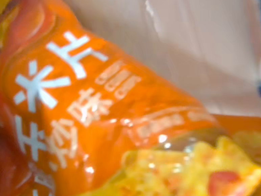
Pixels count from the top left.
**Question:** Say the depth of the orange packet at (x=104, y=124). [m] Return JSON.
**Answer:** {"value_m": 0.070}

**Question:** Point (x=104, y=136) — depth? [m] Return JSON.
**Answer:** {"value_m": 0.069}

**Question:** Does the gap between the lens and point (x=165, y=149) exceed 0.1 m? Return JSON.
**Answer:** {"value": false}

